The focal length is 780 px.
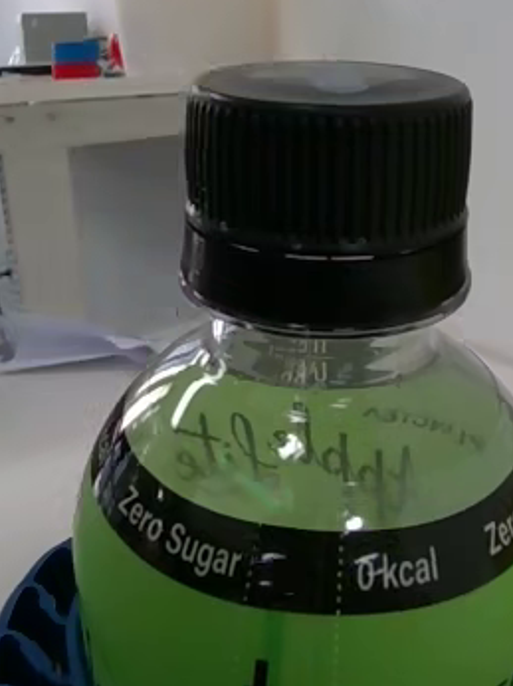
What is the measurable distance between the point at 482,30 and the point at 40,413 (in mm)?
502

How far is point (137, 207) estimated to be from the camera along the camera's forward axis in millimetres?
1327

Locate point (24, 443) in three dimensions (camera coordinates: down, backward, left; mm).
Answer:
(77, -626, 180)

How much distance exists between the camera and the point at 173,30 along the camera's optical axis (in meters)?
0.833

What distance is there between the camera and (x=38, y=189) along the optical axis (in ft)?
2.796

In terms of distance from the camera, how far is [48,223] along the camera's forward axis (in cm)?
86.4

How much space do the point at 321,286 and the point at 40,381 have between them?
0.704 meters

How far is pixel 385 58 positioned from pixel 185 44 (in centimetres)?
22.8

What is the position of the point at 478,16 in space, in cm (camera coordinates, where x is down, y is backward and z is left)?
(-28.4, -64.4, -19.3)

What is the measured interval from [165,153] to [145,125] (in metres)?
0.321

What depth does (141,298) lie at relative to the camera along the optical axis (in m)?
1.391

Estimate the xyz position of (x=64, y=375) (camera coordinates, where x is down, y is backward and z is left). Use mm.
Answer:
(30, -757, 182)

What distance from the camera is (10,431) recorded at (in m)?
0.648

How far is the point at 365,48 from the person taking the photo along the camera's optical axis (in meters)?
0.781

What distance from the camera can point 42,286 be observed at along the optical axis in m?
0.876

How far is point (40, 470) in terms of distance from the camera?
0.582m
